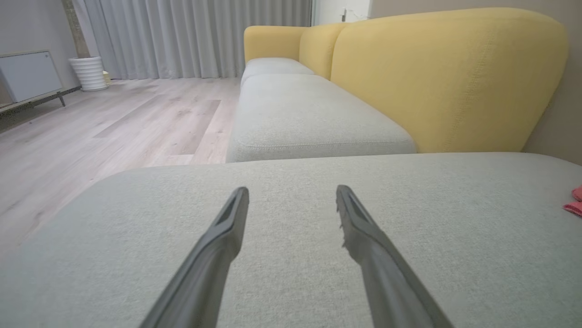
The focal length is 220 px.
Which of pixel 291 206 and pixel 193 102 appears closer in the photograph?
pixel 291 206

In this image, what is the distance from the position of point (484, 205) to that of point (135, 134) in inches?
70.63

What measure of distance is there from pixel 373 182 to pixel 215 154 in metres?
1.073

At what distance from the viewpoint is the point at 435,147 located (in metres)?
0.648

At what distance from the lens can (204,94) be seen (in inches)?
95.81

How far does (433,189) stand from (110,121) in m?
2.141

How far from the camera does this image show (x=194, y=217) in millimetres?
289

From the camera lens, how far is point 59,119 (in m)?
1.710

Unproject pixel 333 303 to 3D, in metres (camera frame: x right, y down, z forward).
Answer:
(0.038, 0.117, 0.198)

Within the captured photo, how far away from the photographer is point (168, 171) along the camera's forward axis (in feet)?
1.338

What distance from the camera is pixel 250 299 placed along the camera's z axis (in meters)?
0.200

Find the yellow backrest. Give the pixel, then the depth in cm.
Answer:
(445, 77), 59.1 cm

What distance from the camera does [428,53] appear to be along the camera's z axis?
0.652 meters

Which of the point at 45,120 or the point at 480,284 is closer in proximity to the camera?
the point at 480,284

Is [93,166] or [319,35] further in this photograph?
[319,35]

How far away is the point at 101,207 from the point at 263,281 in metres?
0.274

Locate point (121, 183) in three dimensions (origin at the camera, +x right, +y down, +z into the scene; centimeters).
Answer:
(-29.1, 1.7, 37.3)

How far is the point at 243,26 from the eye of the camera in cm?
315.2
